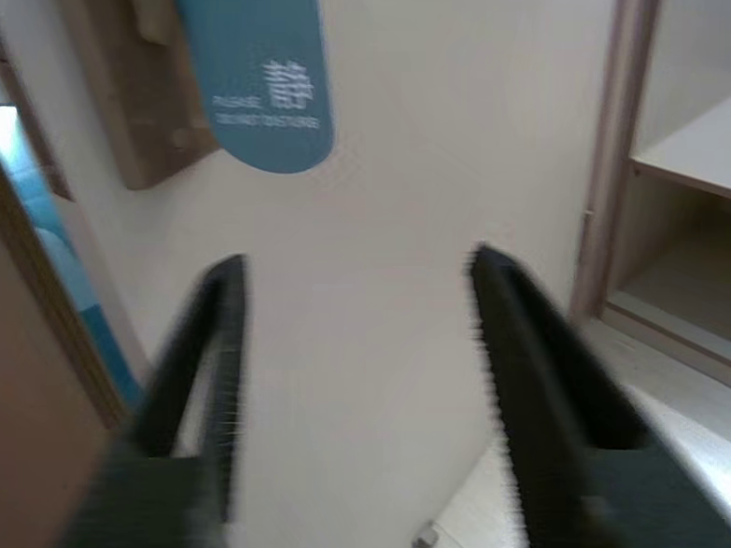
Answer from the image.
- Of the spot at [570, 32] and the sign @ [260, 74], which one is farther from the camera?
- the spot at [570, 32]
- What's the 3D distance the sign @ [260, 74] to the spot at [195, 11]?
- approx. 5cm
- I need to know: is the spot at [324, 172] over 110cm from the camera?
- no
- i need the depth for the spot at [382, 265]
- approx. 62cm
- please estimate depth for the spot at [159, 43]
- approx. 33cm
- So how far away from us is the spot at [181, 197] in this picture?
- approx. 40cm
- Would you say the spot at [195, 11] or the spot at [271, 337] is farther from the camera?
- the spot at [271, 337]
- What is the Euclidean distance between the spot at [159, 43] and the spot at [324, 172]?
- approx. 19cm
